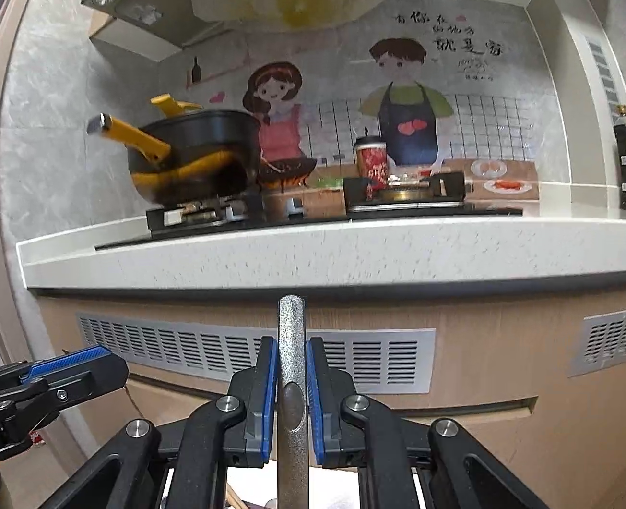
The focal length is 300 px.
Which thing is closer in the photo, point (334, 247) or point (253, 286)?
point (334, 247)

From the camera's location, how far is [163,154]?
44.7 centimetres

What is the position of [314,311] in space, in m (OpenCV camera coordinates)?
(0.002, 0.059, 0.300)

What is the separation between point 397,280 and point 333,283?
5.7 centimetres

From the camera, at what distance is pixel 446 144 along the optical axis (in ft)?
2.399

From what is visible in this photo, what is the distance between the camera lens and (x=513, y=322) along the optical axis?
250 mm

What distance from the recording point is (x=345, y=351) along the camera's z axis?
29.9 centimetres

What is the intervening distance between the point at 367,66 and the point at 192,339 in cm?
83.1

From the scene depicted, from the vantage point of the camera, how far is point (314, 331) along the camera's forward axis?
0.990ft

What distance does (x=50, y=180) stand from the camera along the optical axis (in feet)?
1.670

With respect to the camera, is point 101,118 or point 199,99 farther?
point 199,99

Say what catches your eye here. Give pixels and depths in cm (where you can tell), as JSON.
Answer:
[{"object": "gas hob", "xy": [306, 216]}, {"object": "textured silver metal handle", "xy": [292, 375], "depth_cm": 10.9}]

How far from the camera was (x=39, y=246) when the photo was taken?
1.549ft

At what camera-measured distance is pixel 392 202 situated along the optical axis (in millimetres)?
492

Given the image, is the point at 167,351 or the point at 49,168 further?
the point at 49,168

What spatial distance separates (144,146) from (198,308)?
287 mm

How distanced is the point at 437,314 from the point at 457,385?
92mm

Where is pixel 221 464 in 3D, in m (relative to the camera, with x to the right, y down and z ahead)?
(-0.022, 0.053, 0.058)
